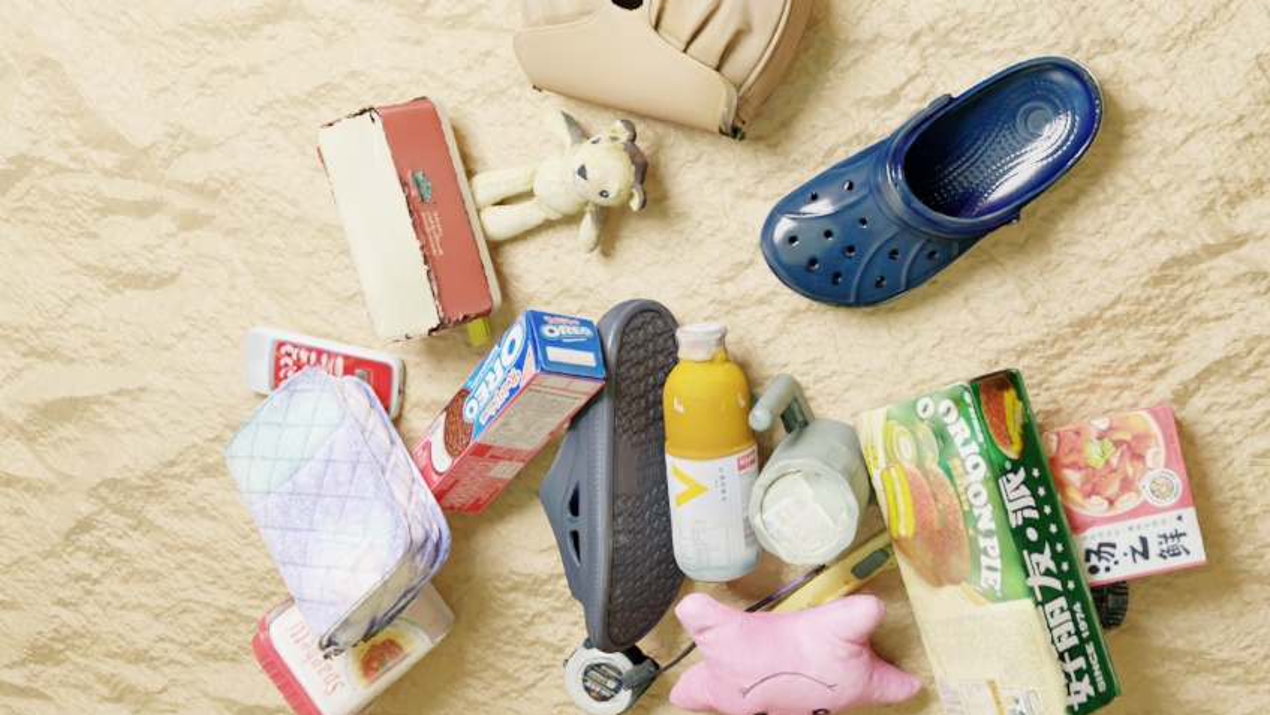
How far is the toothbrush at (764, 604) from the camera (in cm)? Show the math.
Edge pixels: (616, 682), (828, 567)
True size across the line of sight ≈ 18.8 cm
Size in the image = √((828 - 616)² + (682 - 567)²) = 241 px
Focal length ≈ 1370 px
Depth = focal length · true size / size in the image = 1370 · 18.8 / 241 = 106.9 cm
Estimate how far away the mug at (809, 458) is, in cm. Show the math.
Edge pixels: (793, 376), (795, 566)
True size across the line of sight ≈ 13.7 cm
Size in the image = √((795 - 793)² + (566 - 376)²) = 190 px
Depth = focal length · true size / size in the image = 1370 · 13.7 / 190 = 98.8 cm
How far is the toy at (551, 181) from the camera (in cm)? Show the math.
Edge pixels: (471, 181), (645, 181)
True size across the line of sight ≈ 12.7 cm
Size in the image = 645 - 471 = 174 px
Depth = focal length · true size / size in the image = 1370 · 12.7 / 174 = 100.0 cm
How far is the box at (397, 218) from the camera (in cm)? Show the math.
Edge pixels: (372, 106), (443, 330)
True size across the line of sight ≈ 17.3 cm
Size in the image = √((443 - 372)² + (330 - 106)²) = 235 px
Depth = focal length · true size / size in the image = 1370 · 17.3 / 235 = 100.9 cm
